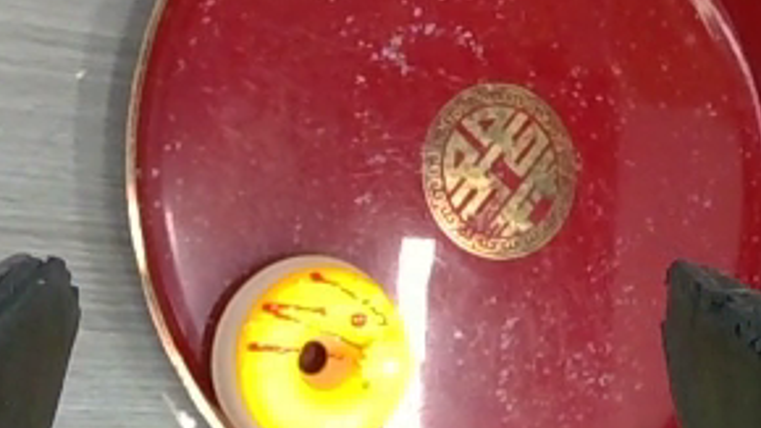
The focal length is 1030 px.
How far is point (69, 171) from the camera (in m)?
0.350
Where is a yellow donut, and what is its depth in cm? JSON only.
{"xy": [310, 355], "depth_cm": 36.7}
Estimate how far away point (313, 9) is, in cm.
38.5
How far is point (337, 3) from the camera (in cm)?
38.9
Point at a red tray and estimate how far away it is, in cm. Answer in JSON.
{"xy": [468, 53], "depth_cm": 41.0}
